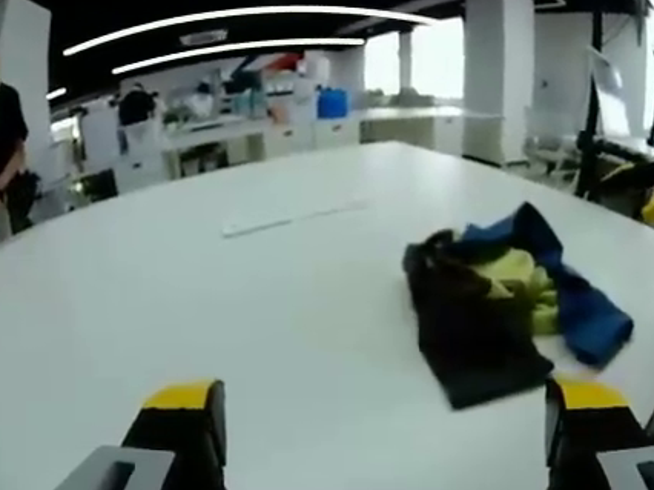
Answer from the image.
Q1. quick q: the point at (410,31) farther from cam than the point at (624,355)?
A1. Yep.

Q2. The point at (192,42) or the point at (254,346), farther from camera?
A2. point at (192,42)

Q3. Depth to the table at (263,347), please. Use millimeters.
A3. 302

